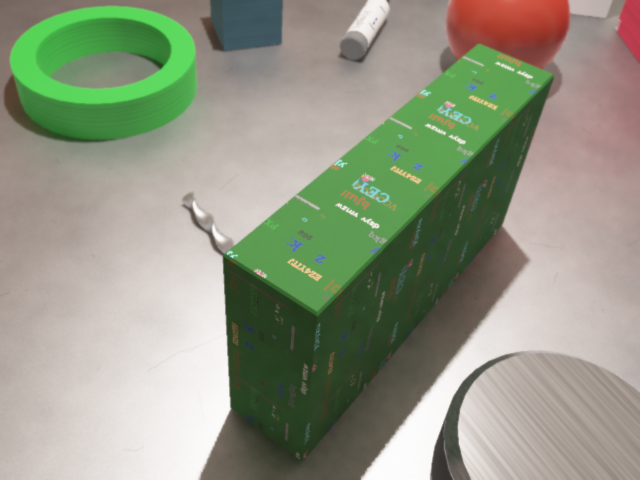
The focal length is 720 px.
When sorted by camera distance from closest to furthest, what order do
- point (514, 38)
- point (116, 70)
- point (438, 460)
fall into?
point (438, 460) < point (514, 38) < point (116, 70)

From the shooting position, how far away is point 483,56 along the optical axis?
0.311 metres

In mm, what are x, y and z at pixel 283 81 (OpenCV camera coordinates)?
(-23, -98, 447)

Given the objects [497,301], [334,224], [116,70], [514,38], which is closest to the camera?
[334,224]

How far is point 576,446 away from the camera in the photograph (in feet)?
0.806

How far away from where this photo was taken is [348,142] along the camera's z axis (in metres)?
0.409

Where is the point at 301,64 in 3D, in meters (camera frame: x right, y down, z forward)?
(-0.012, -0.112, 0.462)

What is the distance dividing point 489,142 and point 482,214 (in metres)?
0.056

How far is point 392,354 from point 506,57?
0.137 meters

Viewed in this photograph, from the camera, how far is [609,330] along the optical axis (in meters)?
0.327

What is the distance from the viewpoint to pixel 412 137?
0.268 metres

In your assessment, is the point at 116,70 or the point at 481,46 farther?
the point at 116,70

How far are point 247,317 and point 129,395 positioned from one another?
0.083 metres

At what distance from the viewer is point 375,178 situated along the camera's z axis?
250mm

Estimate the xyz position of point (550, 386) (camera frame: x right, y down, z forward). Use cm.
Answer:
(8.4, 5.3, 26.2)

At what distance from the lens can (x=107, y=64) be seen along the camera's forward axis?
0.448 m

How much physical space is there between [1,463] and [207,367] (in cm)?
8.4

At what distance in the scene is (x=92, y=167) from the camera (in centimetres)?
38.0

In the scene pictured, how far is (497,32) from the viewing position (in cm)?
41.6

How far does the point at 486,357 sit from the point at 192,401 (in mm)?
126

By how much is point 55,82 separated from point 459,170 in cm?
24.2

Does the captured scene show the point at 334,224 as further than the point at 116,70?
No

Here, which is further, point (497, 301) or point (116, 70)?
point (116, 70)
